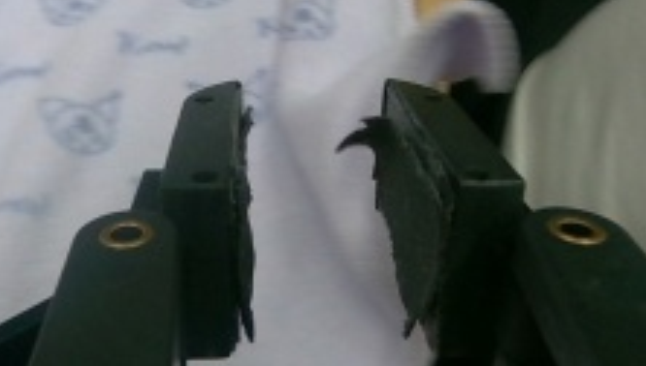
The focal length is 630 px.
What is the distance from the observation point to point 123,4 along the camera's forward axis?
24.2cm

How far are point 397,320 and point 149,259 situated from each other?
0.130 m

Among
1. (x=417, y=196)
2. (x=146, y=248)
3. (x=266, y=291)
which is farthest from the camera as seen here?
(x=266, y=291)

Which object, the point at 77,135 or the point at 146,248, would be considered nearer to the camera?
the point at 146,248

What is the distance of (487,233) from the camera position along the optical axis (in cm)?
8.2

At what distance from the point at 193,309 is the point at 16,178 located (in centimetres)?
14.1

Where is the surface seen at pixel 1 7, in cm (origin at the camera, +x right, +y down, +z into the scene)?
(-12.6, -6.9, 23.2)

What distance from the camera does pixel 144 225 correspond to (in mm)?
74

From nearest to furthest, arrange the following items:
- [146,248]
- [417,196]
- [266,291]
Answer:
[146,248], [417,196], [266,291]

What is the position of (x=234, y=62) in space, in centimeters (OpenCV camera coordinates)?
(-3.3, -4.5, 23.1)

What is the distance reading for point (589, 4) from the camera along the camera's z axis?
13.95 inches

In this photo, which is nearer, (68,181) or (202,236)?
(202,236)

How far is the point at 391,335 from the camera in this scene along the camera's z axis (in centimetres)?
18.6

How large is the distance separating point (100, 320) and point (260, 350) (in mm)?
124

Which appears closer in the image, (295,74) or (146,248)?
(146,248)

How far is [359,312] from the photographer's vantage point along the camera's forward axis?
0.617 feet

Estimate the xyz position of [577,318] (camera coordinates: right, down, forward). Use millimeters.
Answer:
(24, 13, 64)

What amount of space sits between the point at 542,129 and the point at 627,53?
0.042m

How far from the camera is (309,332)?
18.3 cm

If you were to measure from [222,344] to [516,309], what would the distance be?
38 mm

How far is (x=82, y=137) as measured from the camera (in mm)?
206

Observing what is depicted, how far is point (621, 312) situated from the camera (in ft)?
0.213
